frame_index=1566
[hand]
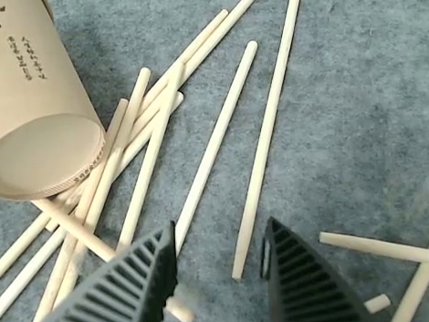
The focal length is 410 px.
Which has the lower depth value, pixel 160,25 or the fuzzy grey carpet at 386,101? the fuzzy grey carpet at 386,101
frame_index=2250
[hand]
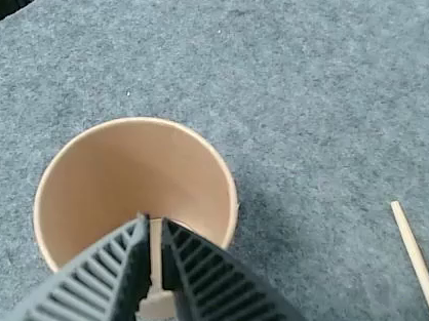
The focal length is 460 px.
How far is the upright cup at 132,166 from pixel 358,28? roughly 18.5 cm
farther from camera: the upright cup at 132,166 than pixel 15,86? no
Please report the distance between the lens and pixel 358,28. roughly 30.7 cm
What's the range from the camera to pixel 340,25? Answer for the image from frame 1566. roughly 22.7 cm
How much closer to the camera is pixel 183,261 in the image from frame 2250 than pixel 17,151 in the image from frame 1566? 4.8 cm
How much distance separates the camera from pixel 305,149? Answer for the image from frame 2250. roughly 26.6 cm
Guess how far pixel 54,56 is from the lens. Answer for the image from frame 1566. roughly 17.8 cm
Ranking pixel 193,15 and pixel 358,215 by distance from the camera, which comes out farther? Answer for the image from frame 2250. pixel 193,15
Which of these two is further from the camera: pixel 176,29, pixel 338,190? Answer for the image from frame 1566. pixel 176,29
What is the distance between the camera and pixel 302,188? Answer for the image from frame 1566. roughly 18.8 cm
